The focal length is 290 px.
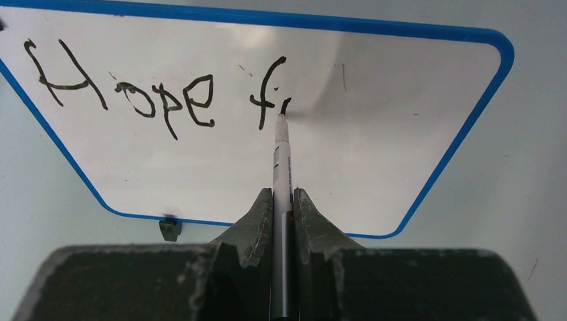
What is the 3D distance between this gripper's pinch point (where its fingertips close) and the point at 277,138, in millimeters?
40

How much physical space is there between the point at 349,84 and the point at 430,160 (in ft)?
0.29

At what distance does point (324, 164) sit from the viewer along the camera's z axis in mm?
220

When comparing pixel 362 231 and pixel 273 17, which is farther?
pixel 362 231

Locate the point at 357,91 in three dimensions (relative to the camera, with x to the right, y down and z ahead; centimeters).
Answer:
(4.2, -4.2, 17.0)

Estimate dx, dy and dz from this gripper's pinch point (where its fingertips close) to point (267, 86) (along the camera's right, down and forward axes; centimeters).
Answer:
(-1.1, -6.2, 2.3)

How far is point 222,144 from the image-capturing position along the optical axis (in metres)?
0.21

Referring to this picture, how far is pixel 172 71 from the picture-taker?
0.17m

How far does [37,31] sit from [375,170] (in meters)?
0.23

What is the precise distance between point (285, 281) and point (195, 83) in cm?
13.3

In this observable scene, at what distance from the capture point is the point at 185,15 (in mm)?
146

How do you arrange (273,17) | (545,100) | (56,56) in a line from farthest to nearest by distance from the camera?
(545,100) > (56,56) > (273,17)

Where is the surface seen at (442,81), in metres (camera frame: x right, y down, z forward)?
(0.088, -0.046, 0.161)

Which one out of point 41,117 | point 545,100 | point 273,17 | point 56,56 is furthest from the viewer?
point 545,100

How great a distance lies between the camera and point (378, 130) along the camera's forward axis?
7.52 inches

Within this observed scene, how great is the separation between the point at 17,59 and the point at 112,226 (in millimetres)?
204

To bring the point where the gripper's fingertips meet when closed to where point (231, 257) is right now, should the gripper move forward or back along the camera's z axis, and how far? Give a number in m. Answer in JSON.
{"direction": "back", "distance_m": 0.107}

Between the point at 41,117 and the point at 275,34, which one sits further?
the point at 41,117

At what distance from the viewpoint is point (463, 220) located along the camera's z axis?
12.24 inches

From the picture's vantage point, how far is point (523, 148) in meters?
0.31

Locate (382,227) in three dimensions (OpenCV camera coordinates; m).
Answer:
(0.093, 0.063, 0.277)

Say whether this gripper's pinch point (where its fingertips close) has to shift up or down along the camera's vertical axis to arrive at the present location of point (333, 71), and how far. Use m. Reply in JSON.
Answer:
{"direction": "up", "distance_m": 0.068}

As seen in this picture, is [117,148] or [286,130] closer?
[286,130]

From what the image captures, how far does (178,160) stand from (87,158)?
0.258 ft

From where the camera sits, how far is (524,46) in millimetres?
316

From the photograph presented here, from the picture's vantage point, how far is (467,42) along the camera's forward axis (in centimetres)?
14.5

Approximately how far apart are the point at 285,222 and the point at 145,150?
0.529 feet
